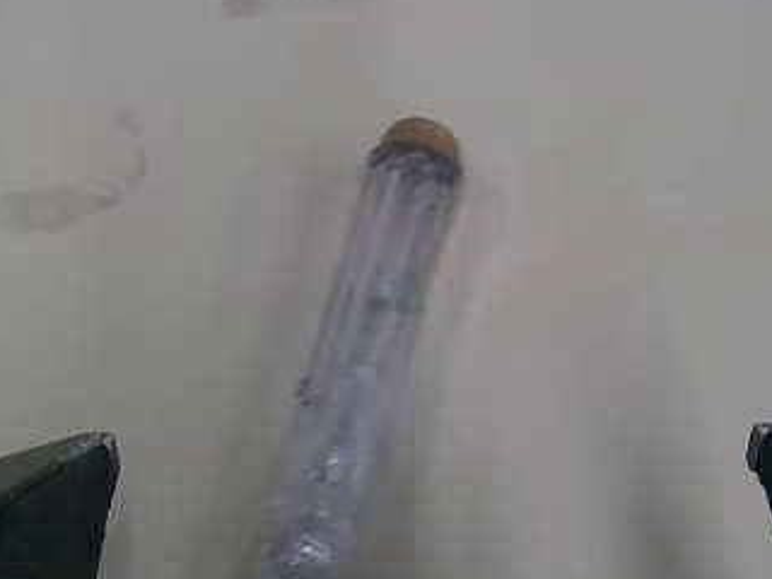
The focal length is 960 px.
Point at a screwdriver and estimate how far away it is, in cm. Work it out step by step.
Position in the image: (355, 375)
Edges: (267, 520), (352, 546)
Span in the image = √((352 - 267)² + (546 - 520)²) = 89 px
Physical span ≈ 1.2 cm
Distance from the camera = focal length × physical span / span in the image = 960 × 1.2 / 89 = 12.9 cm
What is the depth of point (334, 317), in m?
0.14
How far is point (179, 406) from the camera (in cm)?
13.0
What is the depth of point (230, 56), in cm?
15.5
